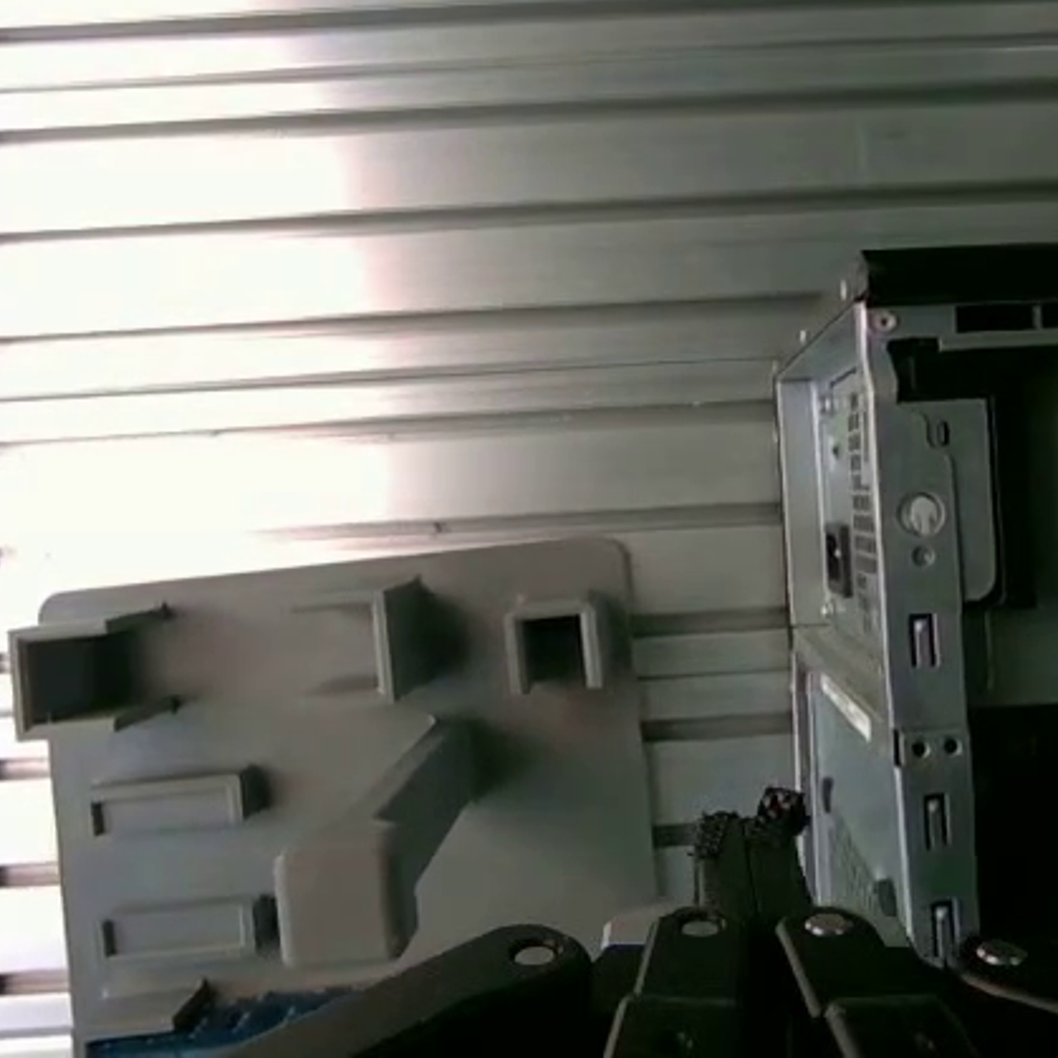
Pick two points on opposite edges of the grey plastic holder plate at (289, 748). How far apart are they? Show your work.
Real span ≈ 21.7 cm
Edges: (58, 820), (641, 737)
Apparent span = √((641 - 58)² + (820 - 737)²) = 589 px
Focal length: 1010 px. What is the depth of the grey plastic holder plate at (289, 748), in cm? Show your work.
Depth = focal length × real span / apparent span = 1010 × 21.7 / 589 = 37.2 cm
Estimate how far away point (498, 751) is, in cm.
37.1
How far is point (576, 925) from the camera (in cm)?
36.9
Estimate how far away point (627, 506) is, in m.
0.381
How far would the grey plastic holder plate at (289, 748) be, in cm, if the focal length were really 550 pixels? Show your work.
Depth = focal length × real span / apparent span = 550 × 21.7 / 589 = 20.3 cm
